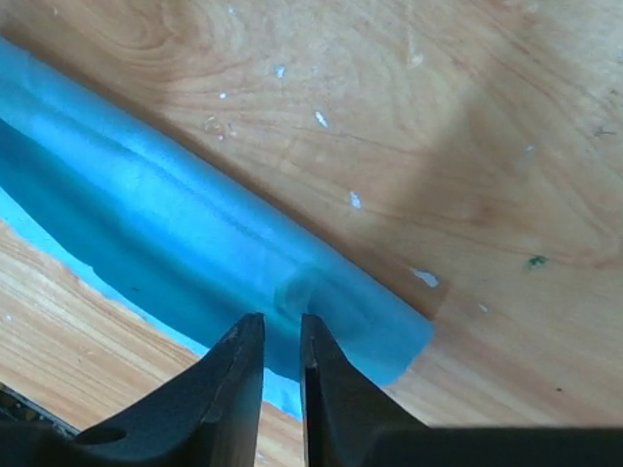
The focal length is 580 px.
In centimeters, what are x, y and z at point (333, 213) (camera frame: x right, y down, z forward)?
(0.5, -0.5, 14.5)

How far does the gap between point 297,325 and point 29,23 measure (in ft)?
0.341

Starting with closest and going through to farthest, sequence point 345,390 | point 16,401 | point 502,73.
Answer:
point 345,390 → point 502,73 → point 16,401

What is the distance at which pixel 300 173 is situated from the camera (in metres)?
0.143

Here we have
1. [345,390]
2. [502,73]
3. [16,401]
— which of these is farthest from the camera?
[16,401]

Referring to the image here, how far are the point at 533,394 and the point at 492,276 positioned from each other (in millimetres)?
36

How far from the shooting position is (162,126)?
14.9 cm

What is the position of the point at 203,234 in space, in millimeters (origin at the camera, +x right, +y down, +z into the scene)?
(-28, 0, 151)

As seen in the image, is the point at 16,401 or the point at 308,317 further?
the point at 16,401

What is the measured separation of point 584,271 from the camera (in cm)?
13.1

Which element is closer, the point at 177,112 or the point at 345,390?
the point at 345,390

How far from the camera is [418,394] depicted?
0.162 meters

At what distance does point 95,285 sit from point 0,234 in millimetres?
46

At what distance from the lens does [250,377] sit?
11.5cm

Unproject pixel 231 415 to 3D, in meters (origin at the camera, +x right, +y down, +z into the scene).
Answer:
(-0.012, 0.028, 0.088)

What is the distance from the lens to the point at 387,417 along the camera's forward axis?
8.1 centimetres

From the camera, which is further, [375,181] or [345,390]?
[375,181]

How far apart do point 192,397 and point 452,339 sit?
82mm

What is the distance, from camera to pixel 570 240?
12.9 cm

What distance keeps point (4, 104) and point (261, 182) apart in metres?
0.069

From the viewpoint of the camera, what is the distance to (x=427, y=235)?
139 mm

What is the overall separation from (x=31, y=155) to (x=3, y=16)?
36mm

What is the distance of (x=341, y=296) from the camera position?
0.145 metres
